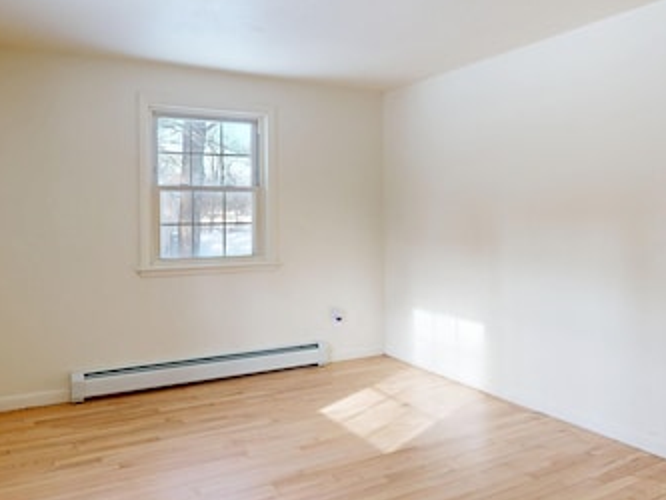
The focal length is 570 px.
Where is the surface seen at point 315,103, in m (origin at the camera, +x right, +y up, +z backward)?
(-0.16, 1.18, -4.49)

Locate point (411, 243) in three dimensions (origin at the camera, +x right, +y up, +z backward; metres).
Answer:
(0.60, 0.06, -4.59)

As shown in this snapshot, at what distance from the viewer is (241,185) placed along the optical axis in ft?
14.0

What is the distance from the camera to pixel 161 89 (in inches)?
151

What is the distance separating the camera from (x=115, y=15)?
2.82m

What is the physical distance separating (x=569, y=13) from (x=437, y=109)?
4.44 ft

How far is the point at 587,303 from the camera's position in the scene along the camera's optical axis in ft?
10.9

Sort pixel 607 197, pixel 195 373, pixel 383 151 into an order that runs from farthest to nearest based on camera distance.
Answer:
pixel 383 151, pixel 195 373, pixel 607 197

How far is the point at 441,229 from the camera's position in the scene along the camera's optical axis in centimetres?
429

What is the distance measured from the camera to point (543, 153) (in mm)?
3522

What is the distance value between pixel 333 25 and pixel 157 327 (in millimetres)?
2311

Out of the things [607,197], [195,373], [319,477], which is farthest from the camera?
[195,373]

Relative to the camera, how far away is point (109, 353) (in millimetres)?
3749

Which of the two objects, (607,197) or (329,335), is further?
(329,335)

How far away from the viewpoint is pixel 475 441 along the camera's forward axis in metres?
3.17

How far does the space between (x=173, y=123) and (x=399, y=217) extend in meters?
1.94

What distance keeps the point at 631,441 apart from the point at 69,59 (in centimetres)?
395

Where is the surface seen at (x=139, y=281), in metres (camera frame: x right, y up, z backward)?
(-1.35, -0.21, -3.83)

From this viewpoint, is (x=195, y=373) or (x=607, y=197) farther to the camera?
(x=195, y=373)

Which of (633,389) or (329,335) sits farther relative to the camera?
(329,335)

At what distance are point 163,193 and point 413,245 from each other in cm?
197

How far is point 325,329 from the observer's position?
4.63 meters

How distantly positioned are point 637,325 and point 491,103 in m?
1.63
